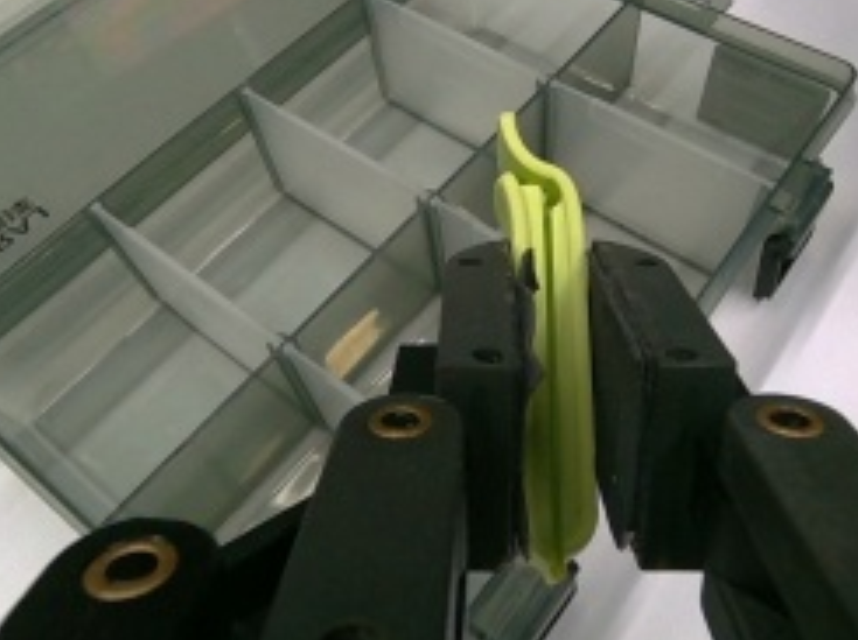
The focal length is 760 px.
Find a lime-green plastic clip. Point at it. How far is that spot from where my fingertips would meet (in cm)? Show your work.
Where the fingertips would meet: at (569, 351), depth ≈ 11.2 cm
Lime-green plastic clip: at (541, 208), depth ≈ 10.5 cm
Ahead = object depth − fingertip depth = 10.5 − 11.2 = -0.7 cm
Right of the fingertips ≈ -0.5 cm
Down from the fingertips ≈ -2.0 cm
Distance = √(ahead² + right² + down²) = √((-0.7)² + (-0.5)² + (-2.0)²) = 2.2 cm
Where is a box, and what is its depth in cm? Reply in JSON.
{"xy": [138, 197], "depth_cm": 19.0}
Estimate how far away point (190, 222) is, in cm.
22.6
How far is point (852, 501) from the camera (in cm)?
6.2
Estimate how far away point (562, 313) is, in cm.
10.0
